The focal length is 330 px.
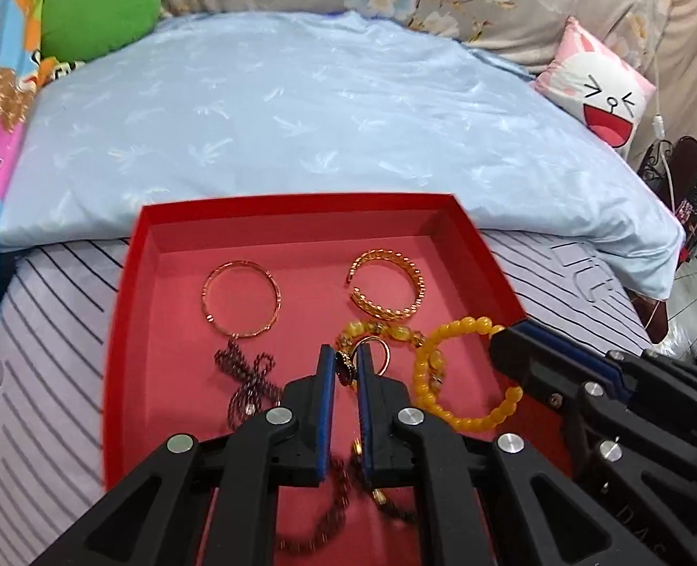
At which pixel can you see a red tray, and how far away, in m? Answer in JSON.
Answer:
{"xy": [129, 306], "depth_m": 0.156}

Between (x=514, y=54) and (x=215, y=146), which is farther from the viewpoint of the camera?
(x=514, y=54)

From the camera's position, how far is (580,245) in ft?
1.079

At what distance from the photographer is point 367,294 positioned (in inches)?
9.02

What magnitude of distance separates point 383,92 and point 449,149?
0.487ft

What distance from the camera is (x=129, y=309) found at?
15.6 centimetres

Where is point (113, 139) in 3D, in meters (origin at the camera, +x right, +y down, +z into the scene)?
(-0.234, -0.139, 0.236)

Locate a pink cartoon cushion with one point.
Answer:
(603, 96)

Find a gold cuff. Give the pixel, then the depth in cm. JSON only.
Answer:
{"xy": [387, 285], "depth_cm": 23.7}

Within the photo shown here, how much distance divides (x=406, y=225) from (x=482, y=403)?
149 millimetres

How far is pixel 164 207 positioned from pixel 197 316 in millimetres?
77

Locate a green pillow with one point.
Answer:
[99,14]

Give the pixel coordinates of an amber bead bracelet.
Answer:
(400, 334)

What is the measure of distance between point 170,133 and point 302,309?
21.8 centimetres

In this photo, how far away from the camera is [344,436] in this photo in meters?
0.169

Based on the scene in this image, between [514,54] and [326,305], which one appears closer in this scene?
[326,305]

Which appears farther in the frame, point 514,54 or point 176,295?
point 514,54

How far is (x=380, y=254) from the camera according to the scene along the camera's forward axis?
24.8 centimetres

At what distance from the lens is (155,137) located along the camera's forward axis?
24.7cm

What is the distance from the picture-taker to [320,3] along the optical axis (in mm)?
635

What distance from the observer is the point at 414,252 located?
10.28 inches

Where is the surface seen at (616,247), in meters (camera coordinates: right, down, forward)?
(0.399, -0.048, 0.358)

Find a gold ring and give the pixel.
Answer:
(377, 355)
